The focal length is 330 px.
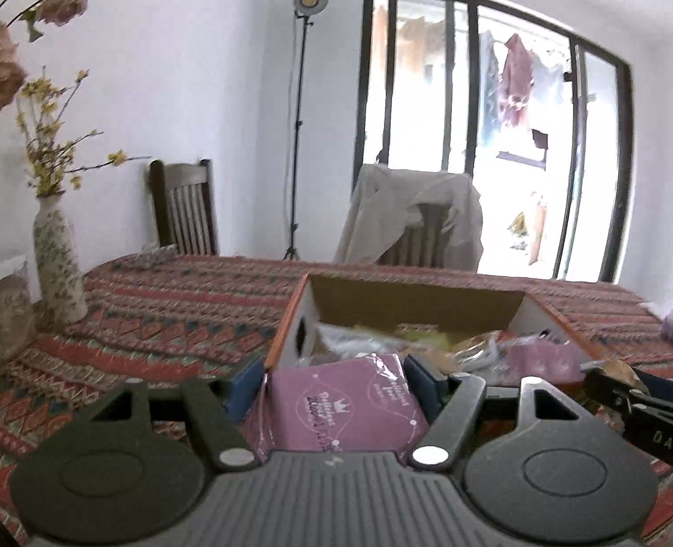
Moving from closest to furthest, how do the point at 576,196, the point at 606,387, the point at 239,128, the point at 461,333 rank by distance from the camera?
1. the point at 606,387
2. the point at 461,333
3. the point at 239,128
4. the point at 576,196

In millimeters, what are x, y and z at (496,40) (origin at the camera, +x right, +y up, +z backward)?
(1440, 2110, -2184)

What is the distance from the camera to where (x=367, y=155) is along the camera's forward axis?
200.2 centimetres

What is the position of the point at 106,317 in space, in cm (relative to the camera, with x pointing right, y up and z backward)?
(-34.2, -6.3, -40.5)

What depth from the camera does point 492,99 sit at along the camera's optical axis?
7.330 feet

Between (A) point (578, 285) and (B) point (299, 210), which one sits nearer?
(A) point (578, 285)

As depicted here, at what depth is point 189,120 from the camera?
962mm

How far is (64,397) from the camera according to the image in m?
0.24

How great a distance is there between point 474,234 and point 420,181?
0.29 meters

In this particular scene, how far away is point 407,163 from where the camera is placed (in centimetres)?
206.6

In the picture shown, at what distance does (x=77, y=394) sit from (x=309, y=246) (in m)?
1.77

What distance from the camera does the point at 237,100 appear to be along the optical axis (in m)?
1.38

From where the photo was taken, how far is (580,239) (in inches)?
86.57

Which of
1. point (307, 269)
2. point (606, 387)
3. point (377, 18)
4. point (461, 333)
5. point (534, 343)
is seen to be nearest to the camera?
point (606, 387)

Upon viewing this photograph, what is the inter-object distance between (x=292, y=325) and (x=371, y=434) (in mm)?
220

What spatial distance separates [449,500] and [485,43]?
3.07 m

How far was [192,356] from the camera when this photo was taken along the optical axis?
1.151 ft

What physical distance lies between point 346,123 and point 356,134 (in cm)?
9.2

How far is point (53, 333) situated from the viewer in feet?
1.11

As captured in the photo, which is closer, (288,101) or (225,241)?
(225,241)

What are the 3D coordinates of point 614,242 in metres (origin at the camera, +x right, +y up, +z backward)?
(2.362, 0.276, -2.083)

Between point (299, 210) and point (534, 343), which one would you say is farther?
point (299, 210)

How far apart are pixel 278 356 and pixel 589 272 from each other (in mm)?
3058
